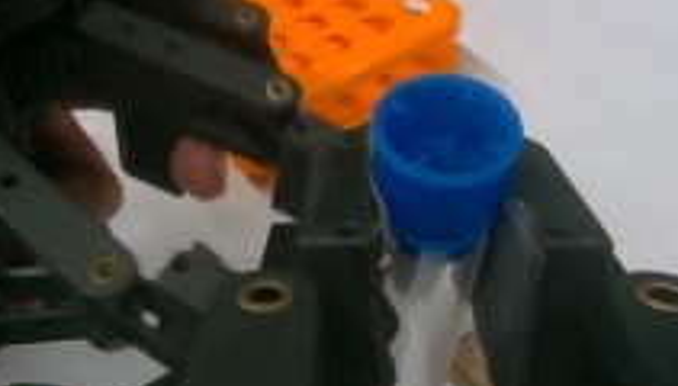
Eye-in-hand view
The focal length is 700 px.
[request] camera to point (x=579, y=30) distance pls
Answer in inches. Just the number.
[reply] 14.5
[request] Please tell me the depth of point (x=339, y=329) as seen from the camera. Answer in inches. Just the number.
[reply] 3.1
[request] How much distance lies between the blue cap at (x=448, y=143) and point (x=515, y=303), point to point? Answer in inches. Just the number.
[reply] 0.8
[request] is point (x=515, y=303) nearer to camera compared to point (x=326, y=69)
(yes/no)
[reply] yes
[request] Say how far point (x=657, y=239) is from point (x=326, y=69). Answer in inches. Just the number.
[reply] 6.0
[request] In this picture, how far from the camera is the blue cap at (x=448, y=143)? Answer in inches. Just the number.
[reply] 3.2
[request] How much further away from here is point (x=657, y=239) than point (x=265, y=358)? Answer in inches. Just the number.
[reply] 8.3
